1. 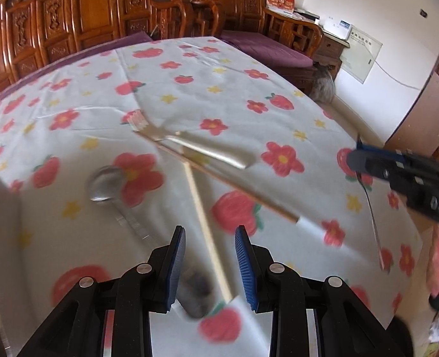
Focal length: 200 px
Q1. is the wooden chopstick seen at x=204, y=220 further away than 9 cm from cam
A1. yep

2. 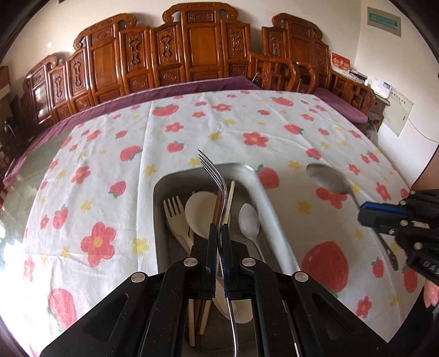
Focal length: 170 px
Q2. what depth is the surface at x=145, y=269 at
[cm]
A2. 17.1

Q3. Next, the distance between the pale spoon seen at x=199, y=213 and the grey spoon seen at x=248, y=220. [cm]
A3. 6.0

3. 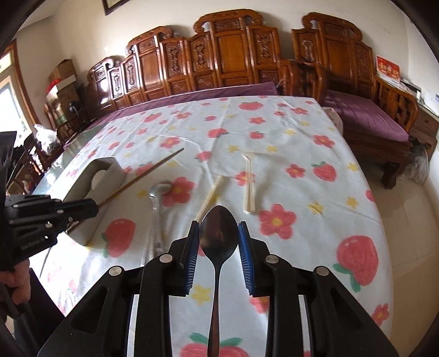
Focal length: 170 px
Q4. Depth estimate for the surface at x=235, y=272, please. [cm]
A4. 18.6

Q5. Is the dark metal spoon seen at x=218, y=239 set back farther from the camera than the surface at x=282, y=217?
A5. nope

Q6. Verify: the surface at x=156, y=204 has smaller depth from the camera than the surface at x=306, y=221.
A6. nope

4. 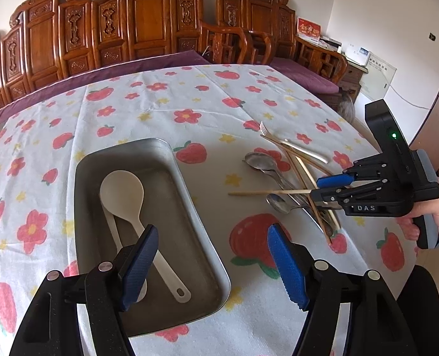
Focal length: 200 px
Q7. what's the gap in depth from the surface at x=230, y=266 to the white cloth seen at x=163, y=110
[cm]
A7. 17.7

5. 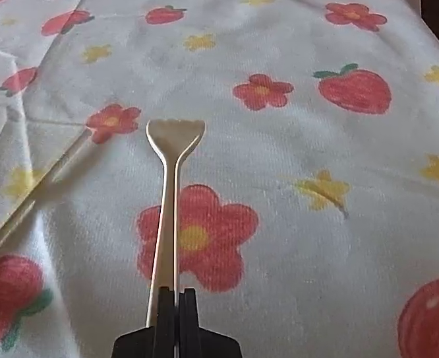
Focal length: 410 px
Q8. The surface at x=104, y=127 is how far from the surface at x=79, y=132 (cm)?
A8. 1.6

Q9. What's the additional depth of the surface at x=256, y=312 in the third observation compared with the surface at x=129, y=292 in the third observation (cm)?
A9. 8.5

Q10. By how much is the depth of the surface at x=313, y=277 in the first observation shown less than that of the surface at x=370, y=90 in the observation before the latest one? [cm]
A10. 108.4

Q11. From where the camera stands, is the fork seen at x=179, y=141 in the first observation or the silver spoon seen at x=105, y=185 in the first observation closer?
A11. silver spoon

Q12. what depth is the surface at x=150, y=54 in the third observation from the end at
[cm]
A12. 102.8

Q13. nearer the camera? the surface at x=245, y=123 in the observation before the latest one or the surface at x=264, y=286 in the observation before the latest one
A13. surface at x=264, y=286 in the observation before the latest one

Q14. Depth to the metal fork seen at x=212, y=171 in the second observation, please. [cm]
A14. 16.8

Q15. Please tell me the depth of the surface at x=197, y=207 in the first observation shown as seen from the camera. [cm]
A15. 18.2

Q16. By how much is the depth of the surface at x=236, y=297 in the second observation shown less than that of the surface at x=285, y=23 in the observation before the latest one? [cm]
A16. 106.9

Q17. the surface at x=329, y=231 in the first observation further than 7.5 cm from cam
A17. yep

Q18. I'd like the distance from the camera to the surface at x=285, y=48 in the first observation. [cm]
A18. 91.3

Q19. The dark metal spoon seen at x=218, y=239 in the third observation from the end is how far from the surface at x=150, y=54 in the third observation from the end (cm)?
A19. 158.8

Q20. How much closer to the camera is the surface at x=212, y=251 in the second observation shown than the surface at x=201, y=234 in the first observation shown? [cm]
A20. 7.8

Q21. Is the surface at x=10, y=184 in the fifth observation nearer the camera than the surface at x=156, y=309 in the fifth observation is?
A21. nope

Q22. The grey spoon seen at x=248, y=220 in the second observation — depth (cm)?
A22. 19.9

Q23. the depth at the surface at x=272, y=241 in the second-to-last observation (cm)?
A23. 11.0

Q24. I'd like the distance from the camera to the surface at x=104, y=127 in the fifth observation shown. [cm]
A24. 23.6

